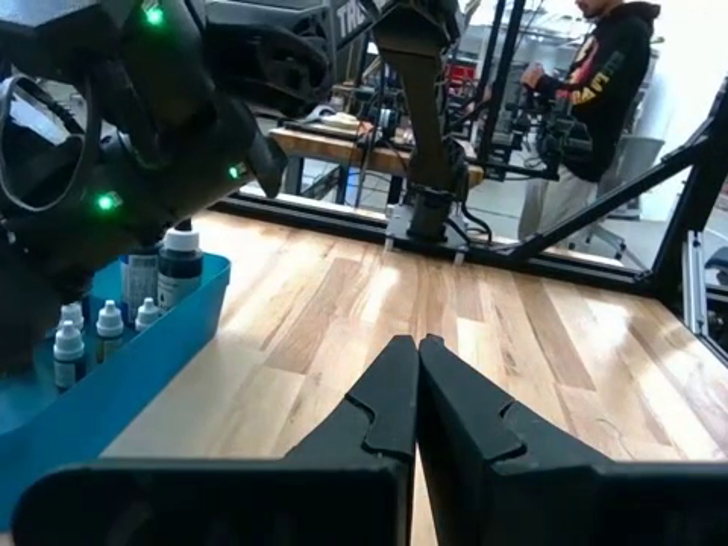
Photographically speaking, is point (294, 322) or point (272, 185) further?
point (294, 322)

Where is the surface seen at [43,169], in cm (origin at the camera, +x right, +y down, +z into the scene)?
(-14.9, -4.8, 23.1)

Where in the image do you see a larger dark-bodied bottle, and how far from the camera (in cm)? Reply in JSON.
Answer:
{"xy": [179, 261], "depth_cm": 41.6}

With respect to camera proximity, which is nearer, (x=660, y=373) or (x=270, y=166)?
(x=270, y=166)

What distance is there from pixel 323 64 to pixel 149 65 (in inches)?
3.65

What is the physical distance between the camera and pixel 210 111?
0.242 m

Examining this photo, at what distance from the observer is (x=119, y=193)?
0.242 m

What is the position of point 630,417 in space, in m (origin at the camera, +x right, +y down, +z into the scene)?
(0.241, 0.131, 0.434)

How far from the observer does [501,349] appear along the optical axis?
525mm

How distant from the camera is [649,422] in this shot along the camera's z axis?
1.429 feet

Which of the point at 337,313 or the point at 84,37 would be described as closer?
the point at 84,37

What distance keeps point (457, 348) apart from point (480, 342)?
3.8 cm

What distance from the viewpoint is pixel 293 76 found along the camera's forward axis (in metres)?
0.260

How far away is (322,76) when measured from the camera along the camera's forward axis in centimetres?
27.0

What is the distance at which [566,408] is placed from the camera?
434 millimetres

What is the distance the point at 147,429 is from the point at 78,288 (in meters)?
0.121

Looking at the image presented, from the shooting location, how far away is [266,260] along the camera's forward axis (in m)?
0.649

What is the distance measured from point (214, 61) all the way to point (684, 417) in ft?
1.619
